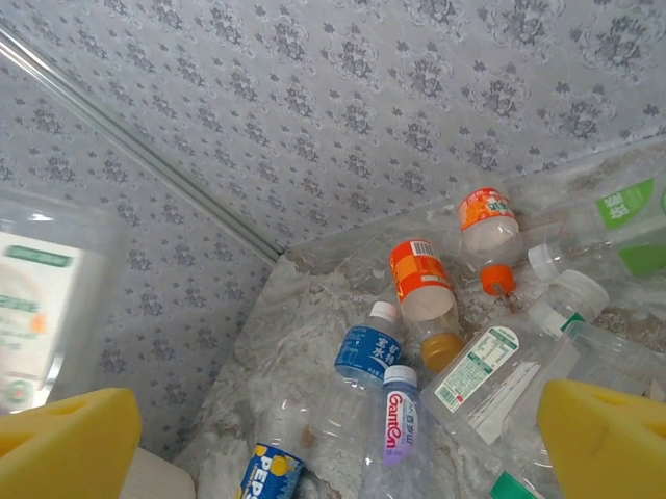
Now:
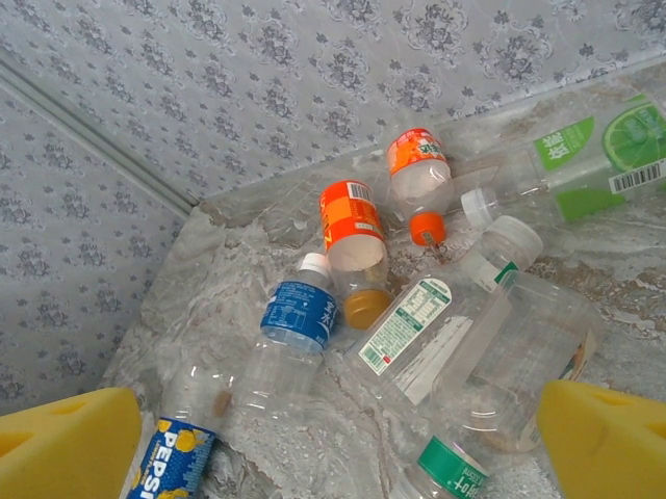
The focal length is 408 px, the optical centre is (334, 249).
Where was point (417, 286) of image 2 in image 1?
[487, 333]
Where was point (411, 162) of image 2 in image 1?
[480, 219]
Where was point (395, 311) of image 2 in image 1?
[467, 355]
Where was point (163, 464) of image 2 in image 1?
[260, 484]
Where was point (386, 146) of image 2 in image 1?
[457, 202]
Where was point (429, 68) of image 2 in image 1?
[496, 132]
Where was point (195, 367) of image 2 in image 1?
[286, 400]
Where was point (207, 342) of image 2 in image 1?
[294, 379]
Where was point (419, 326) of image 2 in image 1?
[489, 370]
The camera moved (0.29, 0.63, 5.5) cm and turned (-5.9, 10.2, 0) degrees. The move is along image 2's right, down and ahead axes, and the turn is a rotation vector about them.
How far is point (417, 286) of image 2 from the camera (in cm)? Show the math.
In image 1: (487, 333)
Lens distortion: small
Corrected for the turn = (487, 333) rotated by (5.9, -10.2, 0) degrees = (407, 287)
Shift in x = 407 − 417 = -10 px
Pixels from centre = 407 − 334 = 73 px
Depth = (focal length × move right − pixels from centre × move ahead) ÷ shift = (408 × 0.29 − 73 × 5.5) ÷ (-10) = (118.32 − 401.5) ÷ (-10) = -283.18 ÷ (-10) = 28.3 cm
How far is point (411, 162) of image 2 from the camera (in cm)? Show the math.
In image 1: (480, 219)
Lens distortion: small
Corrected for the turn = (480, 219) rotated by (5.9, -10.2, 0) degrees = (403, 179)
Shift in y = 179 − 162 = 17 px
Pixels from centre = 179 − 249 = -70 px
Depth = (focal length × move down − pixels from centre × move ahead) ÷ shift = (408 × 0.63 − (-70) × 5.5) ÷ 17 = (257.04 − (-385)) ÷ 17 = 642.04 ÷ 17 = 37.8 cm
